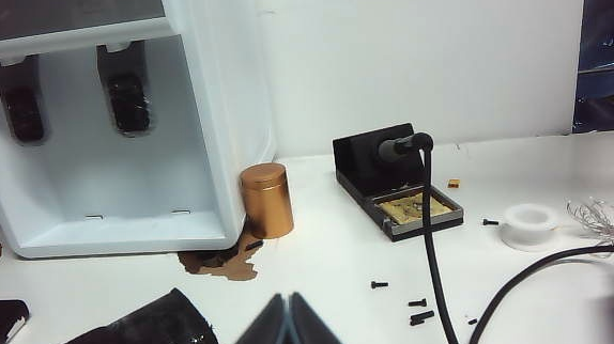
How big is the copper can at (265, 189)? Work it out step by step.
Real size ~ 7.3 cm
Opposite edges: (261, 163), (272, 237)
Apparent size = sqrt((272 - 261)**2 + (237 - 163)**2) = 75 px
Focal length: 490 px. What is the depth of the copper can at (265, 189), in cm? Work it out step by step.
Depth = focal length * real size / apparent size = 490 * 7.3 / 75 = 47.7 cm
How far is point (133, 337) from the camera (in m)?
0.310
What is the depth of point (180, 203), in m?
0.501
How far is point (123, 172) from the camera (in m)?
0.495
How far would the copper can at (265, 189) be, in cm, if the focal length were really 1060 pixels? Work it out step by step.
Depth = focal length * real size / apparent size = 1060 * 7.3 / 75 = 103.2 cm
